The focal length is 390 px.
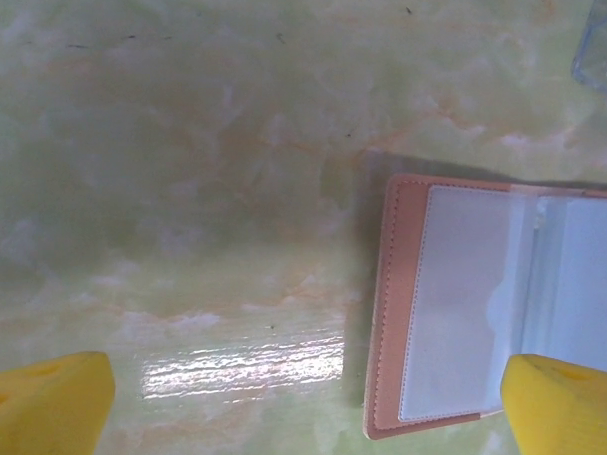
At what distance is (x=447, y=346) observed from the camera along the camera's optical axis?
0.527ft

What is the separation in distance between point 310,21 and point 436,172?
7.7 centimetres

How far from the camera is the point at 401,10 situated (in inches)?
5.95

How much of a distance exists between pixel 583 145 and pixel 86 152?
0.686 feet

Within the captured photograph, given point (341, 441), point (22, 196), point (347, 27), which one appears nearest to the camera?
point (22, 196)

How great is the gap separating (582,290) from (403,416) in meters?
0.102

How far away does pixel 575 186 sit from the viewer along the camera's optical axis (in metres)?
0.183

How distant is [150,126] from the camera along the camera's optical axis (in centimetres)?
13.4

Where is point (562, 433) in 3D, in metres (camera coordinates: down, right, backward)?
(0.038, 0.048, -0.073)

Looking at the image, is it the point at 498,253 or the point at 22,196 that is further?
the point at 498,253

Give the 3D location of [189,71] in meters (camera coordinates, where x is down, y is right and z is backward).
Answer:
(-0.054, -0.039, -0.135)

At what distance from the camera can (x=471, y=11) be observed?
0.159 metres

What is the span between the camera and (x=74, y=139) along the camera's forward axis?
128 millimetres

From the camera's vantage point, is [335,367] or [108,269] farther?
[335,367]

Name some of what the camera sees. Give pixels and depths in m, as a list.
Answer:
- table (182,136): 0.137 m

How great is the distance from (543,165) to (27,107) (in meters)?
0.204

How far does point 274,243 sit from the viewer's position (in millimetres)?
150

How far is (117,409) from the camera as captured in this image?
0.142 meters
